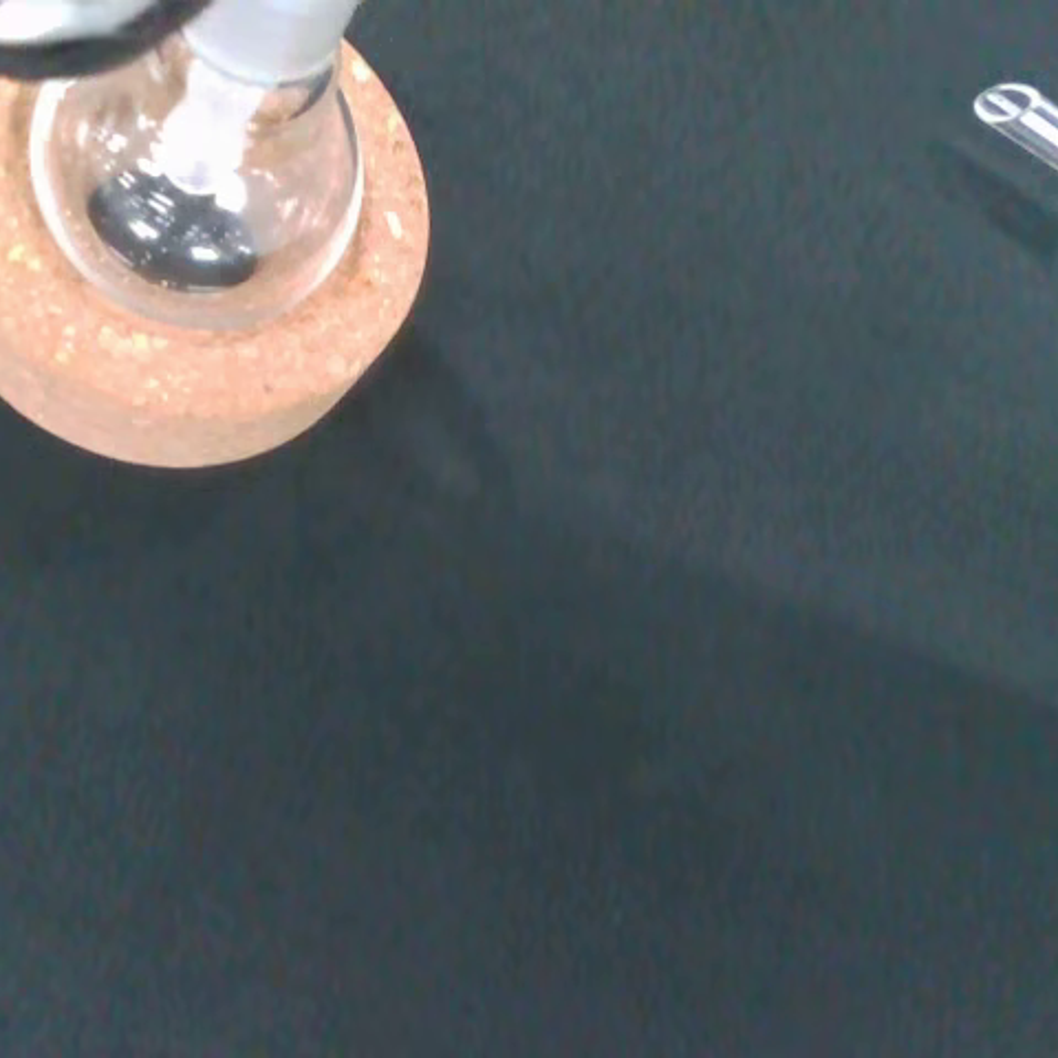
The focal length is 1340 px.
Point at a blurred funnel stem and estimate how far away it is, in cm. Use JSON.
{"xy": [254, 34], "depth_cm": 16.3}
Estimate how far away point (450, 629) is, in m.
0.243
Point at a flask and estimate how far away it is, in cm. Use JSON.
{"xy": [197, 188], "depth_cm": 19.6}
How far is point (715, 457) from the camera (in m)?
0.274
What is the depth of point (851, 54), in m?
0.314
